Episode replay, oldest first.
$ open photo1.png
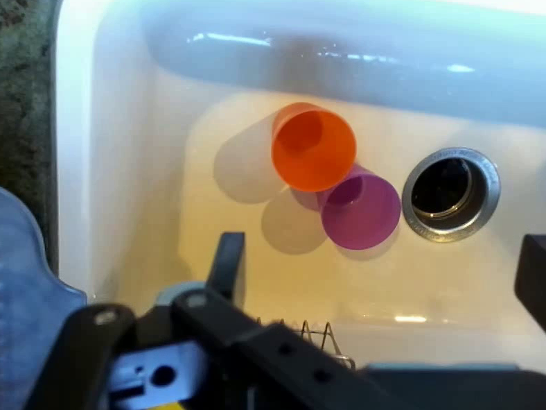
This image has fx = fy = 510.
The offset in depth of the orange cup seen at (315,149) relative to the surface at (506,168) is -8 centimetres.
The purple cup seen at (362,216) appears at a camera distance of 48 centimetres.
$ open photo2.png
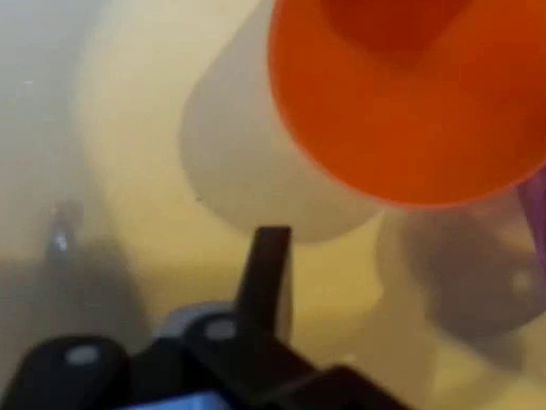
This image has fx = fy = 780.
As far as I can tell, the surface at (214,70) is 25 centimetres from the camera.
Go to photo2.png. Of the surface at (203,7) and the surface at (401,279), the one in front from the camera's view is the surface at (203,7).
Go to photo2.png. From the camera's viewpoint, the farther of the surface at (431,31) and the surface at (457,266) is the surface at (457,266).
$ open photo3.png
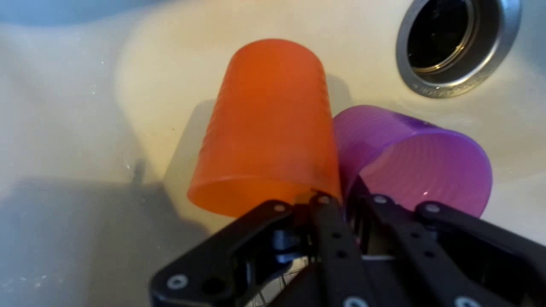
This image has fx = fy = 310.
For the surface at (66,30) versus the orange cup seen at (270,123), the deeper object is the surface at (66,30).
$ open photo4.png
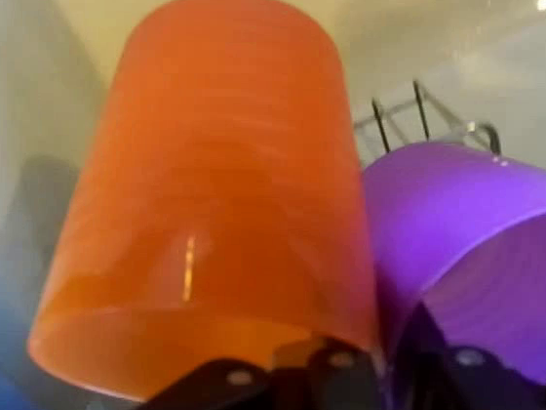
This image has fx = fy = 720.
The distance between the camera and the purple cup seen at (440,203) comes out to 17 centimetres.
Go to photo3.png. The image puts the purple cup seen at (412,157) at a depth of 22 centimetres.
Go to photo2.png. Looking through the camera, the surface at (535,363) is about 29 centimetres away.
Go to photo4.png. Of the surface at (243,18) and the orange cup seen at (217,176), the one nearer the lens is the orange cup seen at (217,176).
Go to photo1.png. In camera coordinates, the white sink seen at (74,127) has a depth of 32 centimetres.
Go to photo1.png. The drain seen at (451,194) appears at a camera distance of 55 centimetres.
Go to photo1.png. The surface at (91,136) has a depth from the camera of 34 centimetres.
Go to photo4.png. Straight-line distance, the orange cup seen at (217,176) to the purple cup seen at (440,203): 6 centimetres.
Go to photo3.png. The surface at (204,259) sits 9 centimetres from the camera.
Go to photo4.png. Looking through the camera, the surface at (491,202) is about 16 centimetres away.
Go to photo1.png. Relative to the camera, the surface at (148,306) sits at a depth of 54 centimetres.
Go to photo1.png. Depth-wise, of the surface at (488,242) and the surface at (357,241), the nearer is the surface at (357,241).
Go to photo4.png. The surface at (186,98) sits 17 centimetres from the camera.
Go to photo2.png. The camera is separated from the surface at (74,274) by 29 centimetres.
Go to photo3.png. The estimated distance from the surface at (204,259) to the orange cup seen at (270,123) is 8 centimetres.
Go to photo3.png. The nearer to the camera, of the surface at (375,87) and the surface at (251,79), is the surface at (251,79).
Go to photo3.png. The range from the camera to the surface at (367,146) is 16 centimetres.
